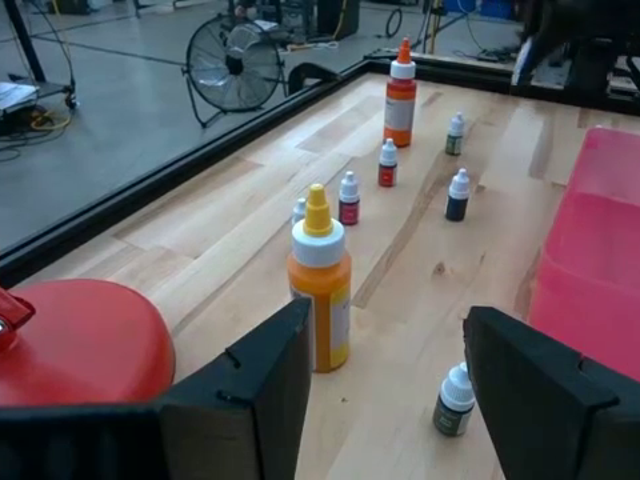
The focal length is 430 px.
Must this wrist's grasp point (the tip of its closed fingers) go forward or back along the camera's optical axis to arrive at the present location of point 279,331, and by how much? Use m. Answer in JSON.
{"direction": "back", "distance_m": 0.021}

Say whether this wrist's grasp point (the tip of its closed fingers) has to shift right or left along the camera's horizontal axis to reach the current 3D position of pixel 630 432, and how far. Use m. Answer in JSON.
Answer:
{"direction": "right", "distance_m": 0.017}

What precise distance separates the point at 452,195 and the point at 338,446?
0.245 m

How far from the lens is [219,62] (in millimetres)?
1630

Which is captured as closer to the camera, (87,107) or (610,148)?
(610,148)

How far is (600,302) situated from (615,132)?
224 millimetres

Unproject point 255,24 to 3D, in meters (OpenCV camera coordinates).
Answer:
(-0.249, -0.842, 1.712)

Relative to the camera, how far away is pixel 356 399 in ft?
0.840

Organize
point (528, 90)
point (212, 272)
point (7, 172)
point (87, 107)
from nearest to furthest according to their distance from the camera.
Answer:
point (212, 272) < point (528, 90) < point (7, 172) < point (87, 107)

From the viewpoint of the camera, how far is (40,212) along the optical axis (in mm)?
1540

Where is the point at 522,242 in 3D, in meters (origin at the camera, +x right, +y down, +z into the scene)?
(0.181, 0.002, 0.373)

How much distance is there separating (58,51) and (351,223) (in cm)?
288.2

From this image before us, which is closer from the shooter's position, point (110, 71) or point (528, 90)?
point (528, 90)

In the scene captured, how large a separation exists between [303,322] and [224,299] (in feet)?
0.806

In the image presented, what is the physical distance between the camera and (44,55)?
8.273 feet

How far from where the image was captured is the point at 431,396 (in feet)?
0.837

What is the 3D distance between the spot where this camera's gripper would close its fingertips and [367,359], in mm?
181

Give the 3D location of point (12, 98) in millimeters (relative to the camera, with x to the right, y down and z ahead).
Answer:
(-1372, -636, 2040)

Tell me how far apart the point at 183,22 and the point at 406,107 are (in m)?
2.806

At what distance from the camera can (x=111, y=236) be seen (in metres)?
0.392

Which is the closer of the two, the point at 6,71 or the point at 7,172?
the point at 7,172

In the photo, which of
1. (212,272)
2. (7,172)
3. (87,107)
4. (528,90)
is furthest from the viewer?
(87,107)

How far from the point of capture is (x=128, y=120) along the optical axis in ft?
7.025

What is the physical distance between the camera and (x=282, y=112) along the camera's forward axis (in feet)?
1.962

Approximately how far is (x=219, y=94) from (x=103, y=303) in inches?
59.46

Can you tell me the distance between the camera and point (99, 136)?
1.997 meters

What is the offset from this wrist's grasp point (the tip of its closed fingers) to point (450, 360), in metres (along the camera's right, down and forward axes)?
(0.066, 0.059, 0.167)
